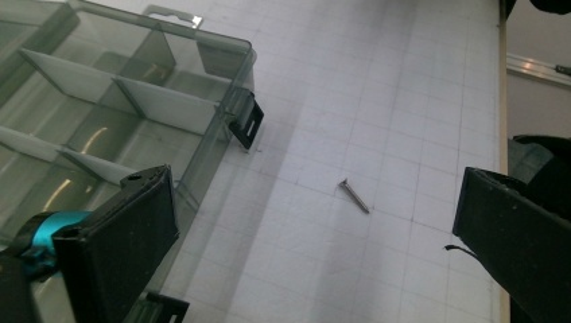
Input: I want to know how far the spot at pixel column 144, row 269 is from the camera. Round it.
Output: I'd estimate 7 cm.
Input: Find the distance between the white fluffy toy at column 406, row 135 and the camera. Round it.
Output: I can't spot any white fluffy toy.
